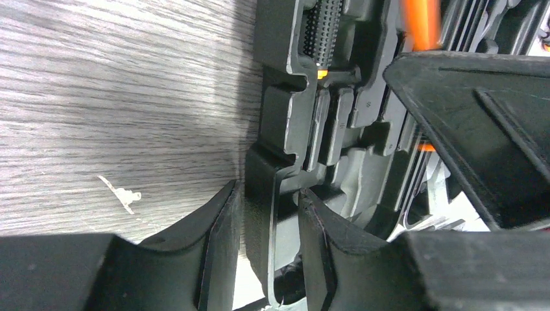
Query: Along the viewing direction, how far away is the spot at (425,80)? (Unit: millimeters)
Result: 113
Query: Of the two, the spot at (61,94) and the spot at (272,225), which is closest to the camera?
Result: spot at (61,94)
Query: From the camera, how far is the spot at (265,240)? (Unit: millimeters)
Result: 138
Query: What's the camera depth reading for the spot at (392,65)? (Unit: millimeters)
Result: 118
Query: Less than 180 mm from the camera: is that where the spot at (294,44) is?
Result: yes
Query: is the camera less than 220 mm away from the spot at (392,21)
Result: yes
